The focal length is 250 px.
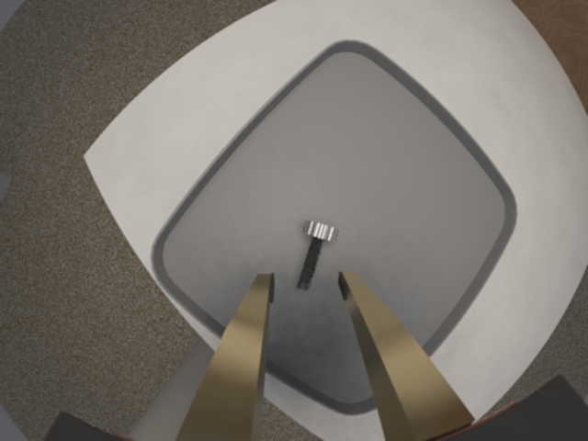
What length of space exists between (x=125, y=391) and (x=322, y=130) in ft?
4.473

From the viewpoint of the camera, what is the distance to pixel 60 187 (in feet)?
2.515

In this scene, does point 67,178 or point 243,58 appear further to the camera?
point 67,178

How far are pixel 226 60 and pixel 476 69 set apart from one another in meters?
0.267

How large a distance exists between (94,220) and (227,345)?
3.472 feet

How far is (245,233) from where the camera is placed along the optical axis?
179 millimetres

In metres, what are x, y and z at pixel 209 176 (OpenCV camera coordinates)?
(-0.062, -0.032, 0.171)

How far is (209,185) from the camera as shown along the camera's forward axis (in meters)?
0.178

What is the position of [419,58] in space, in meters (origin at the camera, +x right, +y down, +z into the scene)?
(0.124, -0.161, 0.184)

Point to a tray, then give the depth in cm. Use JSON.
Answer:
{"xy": [357, 182], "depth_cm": 18.0}

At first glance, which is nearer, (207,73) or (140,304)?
(207,73)

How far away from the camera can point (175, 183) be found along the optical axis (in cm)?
18.1

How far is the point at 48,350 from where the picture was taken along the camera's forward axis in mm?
767

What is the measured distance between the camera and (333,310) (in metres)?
0.180

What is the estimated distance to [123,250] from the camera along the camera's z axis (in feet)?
2.546

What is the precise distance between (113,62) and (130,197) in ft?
3.870

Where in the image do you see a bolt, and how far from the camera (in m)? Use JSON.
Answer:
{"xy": [314, 251], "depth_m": 0.164}

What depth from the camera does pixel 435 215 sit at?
0.182 m

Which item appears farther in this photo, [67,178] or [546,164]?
[67,178]
